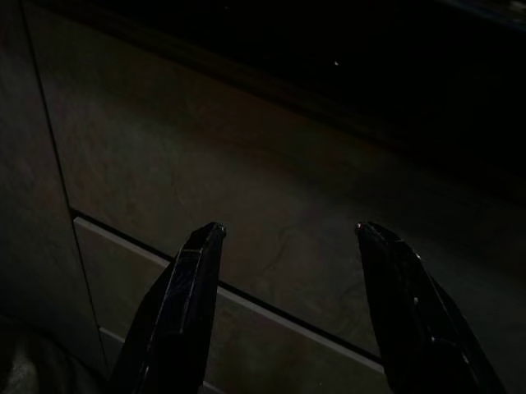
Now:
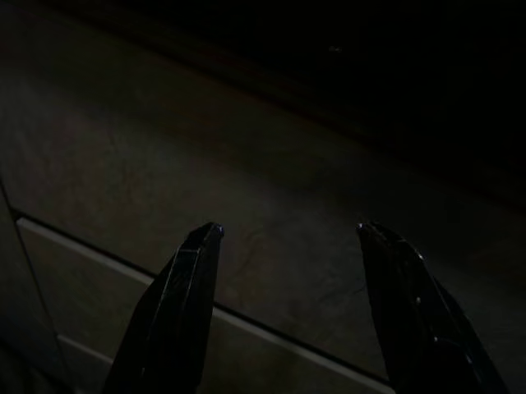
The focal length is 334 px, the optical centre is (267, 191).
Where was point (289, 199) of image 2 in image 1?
[318, 198]
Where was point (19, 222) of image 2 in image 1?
[75, 221]
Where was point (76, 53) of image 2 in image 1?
[139, 76]
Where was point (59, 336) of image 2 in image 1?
[102, 329]
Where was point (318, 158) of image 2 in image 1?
[344, 162]
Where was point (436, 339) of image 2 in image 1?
on the gripper
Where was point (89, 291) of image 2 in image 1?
[133, 285]
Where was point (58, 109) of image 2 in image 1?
[120, 122]
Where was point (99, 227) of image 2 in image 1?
[147, 225]
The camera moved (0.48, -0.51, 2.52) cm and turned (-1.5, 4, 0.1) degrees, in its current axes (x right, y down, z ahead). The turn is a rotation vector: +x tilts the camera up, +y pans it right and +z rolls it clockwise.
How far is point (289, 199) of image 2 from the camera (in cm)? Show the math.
Same point in image 1: (318, 198)
Lens distortion: small
Corrected for the turn = (318, 198) rotated by (1.5, -4, -0.1) degrees = (294, 189)
Shift in y = 189 − 199 = -10 px
Pixels from centre = 189 − 191 = -2 px
Depth = (focal length × move down − pixels from centre × move ahead) / shift = (334 × (-0.51) − (-2) × 2.52) / (-10) = (-170.34 − (-5.04)) / (-10) = -165.3 / (-10) = 16.5 cm
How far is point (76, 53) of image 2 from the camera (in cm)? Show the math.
Same point in image 1: (139, 76)
Lens distortion: small
Corrected for the turn = (139, 76) rotated by (1.5, -4, -0.1) degrees = (110, 63)
Shift in x = 110 − 76 = 34 px
Pixels from centre = 110 − 267 = -157 px
Depth = (focal length × move right − pixels from centre × move ahead) / shift = (334 × 0.48 − (-157) × 2.52) / 34 = (160.32 − (-395.64)) / 34 = 555.96 / 34 = 16.4 cm
